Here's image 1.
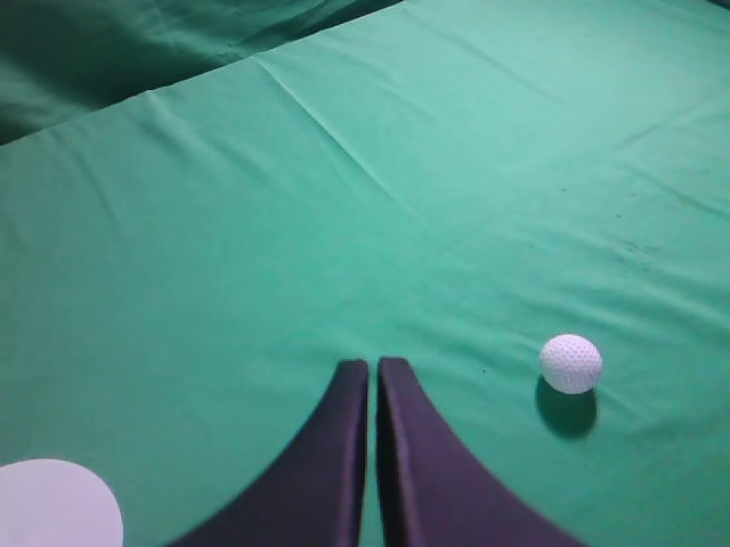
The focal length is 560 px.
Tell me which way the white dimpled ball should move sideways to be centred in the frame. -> left
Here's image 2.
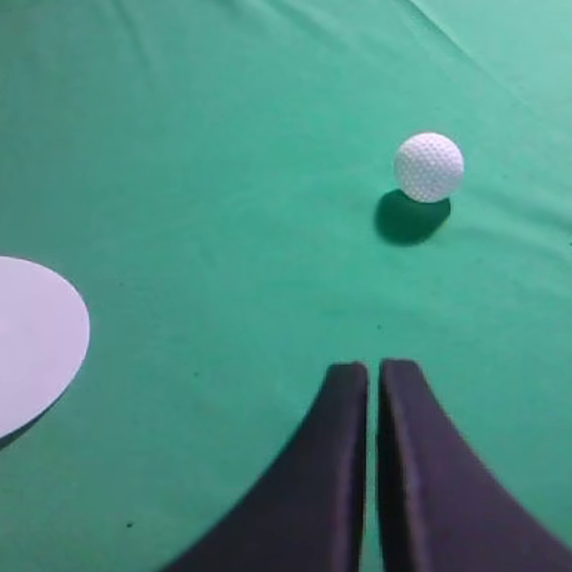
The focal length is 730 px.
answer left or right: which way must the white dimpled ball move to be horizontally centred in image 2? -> left
